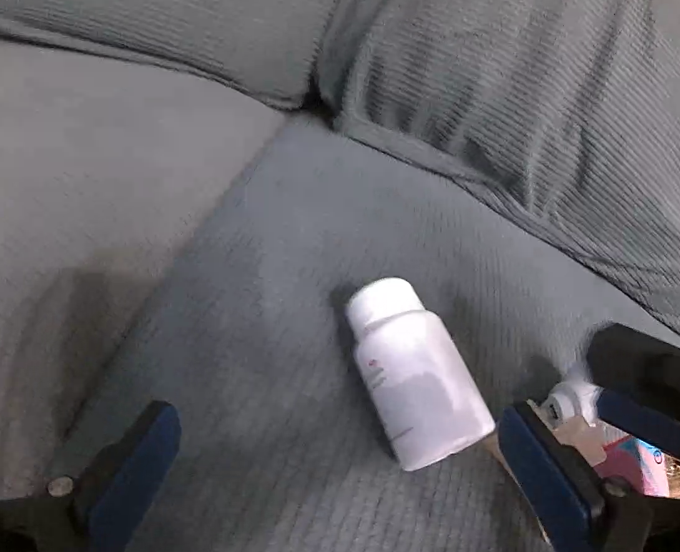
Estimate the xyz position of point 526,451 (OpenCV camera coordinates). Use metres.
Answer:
(0.052, 0.048, 0.088)

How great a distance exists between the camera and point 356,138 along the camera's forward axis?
1.043 feet

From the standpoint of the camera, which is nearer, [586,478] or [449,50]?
[586,478]

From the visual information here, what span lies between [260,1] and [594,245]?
0.382 metres

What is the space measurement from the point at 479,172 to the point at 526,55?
12.1cm

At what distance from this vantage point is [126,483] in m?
0.068

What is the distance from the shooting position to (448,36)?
26.0 centimetres

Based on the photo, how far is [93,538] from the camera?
0.164 ft

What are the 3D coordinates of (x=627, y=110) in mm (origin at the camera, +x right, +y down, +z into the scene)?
(257, -154, 246)

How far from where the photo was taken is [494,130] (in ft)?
0.994

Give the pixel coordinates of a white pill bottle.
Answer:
(413, 372)

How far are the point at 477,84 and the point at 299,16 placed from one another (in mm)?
163

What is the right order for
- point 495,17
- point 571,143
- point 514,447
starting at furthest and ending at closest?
point 571,143 → point 495,17 → point 514,447

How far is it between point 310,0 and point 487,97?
0.173 meters

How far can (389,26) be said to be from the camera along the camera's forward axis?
0.266 m

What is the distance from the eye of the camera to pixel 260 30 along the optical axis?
0.899 ft

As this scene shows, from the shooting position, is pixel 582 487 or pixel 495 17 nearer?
pixel 582 487

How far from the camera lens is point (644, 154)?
10.37 inches
